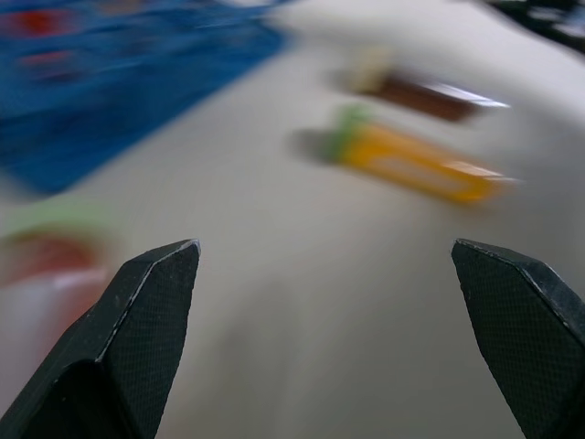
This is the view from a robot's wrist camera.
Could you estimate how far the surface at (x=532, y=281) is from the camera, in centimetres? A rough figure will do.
I'd estimate 7 cm.
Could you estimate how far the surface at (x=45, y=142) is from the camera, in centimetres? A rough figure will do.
I'd estimate 16 cm.
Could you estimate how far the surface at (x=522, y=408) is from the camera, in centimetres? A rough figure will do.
I'd estimate 7 cm.
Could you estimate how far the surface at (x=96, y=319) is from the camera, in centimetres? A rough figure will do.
I'd estimate 6 cm.
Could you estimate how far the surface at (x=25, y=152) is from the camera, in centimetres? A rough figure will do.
I'd estimate 16 cm.
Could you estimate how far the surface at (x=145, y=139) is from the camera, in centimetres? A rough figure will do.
I'd estimate 20 cm.
